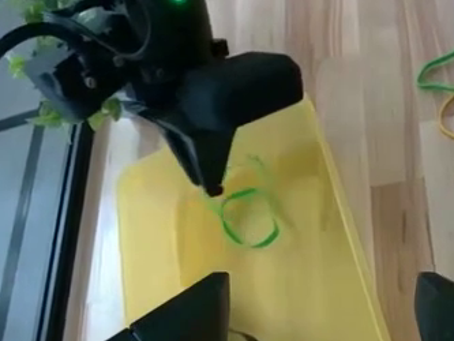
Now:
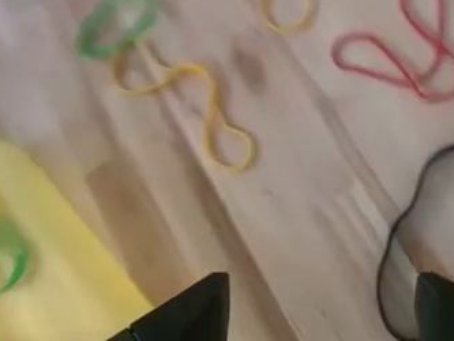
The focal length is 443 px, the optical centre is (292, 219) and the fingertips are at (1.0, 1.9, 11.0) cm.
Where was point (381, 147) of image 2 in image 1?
out of view
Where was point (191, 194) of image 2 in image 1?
out of view
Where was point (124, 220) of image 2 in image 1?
[393, 242]
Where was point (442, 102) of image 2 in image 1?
out of view
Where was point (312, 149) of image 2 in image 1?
out of view
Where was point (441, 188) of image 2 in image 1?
out of view
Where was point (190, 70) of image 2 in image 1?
out of view
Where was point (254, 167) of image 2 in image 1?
out of view
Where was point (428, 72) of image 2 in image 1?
out of view
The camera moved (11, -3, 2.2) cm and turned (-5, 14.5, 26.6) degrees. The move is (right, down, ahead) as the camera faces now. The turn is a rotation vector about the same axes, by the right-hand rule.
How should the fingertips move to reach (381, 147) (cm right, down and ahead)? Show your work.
In image 1: out of view, so can't triangulate
Depth: about 28.7 cm
Right of the camera = (x - centre x) * depth / focal length = (381 - 292) * 28.7 / 443 = 5.8 cm
Down from the camera = (y - centre y) * depth / focal length = (147 - 219) * 28.7 / 443 = -4.7 cm
Offset = (right, down, depth) - fingertips = (5.8, -4.7, 28.7) - (1.0, 1.9, 11.0) = (4.8, -6.6, 17.7) cm
Between the fingers? no
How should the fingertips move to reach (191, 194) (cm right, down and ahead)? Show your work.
In image 1: out of view, so can't triangulate
Depth: about 31.7 cm
Right of the camera = (x - centre x) * depth / focal length = (191 - 292) * 31.7 / 443 = -7.2 cm
Down from the camera = (y - centre y) * depth / focal length = (194 - 219) * 31.7 / 443 = -1.8 cm
Offset = (right, down, depth) - fingertips = (-7.2, -1.8, 31.7) - (1.0, 1.9, 11.0) = (-8.2, -3.7, 20.7) cm
Between the fingers? no
